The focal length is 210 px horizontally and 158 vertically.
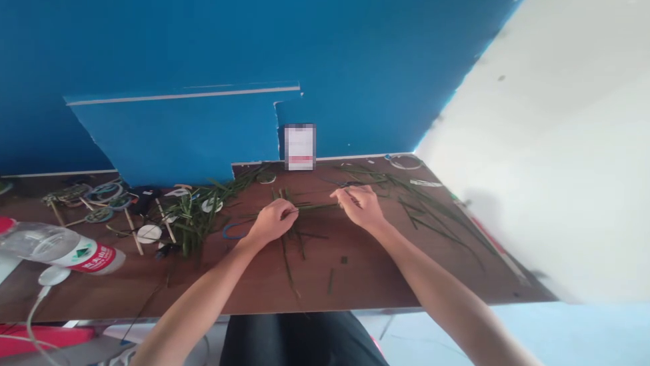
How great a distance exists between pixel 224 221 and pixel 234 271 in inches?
6.58

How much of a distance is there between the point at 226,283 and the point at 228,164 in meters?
0.359

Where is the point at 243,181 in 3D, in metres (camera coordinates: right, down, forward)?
(-0.225, -0.008, 0.548)

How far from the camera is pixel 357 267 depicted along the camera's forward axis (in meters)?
0.398

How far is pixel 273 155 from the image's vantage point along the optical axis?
20.58 inches

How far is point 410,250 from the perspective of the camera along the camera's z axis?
387 mm

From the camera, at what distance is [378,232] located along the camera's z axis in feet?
1.326

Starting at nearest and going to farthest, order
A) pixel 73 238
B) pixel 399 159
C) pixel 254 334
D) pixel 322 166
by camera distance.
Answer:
1. pixel 73 238
2. pixel 254 334
3. pixel 322 166
4. pixel 399 159

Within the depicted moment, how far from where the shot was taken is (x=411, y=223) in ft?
1.649

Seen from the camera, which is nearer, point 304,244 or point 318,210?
point 304,244

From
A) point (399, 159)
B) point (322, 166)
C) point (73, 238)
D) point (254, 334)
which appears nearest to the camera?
point (73, 238)

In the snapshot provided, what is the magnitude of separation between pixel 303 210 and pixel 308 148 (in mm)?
218

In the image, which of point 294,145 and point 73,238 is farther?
point 294,145

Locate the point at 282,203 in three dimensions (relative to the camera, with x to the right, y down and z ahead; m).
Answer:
(-0.089, 0.057, 0.421)

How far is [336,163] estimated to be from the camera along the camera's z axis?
2.137 ft

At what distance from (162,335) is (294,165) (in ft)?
1.712

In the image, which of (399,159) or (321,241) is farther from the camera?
(399,159)

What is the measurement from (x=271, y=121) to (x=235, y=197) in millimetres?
262

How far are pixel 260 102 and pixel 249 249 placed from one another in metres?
0.406

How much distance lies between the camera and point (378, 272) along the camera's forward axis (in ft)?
1.291

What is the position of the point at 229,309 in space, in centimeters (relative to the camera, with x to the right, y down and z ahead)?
(-15.6, 28.1, 30.6)

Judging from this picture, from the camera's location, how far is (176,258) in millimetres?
350

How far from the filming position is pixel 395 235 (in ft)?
1.318
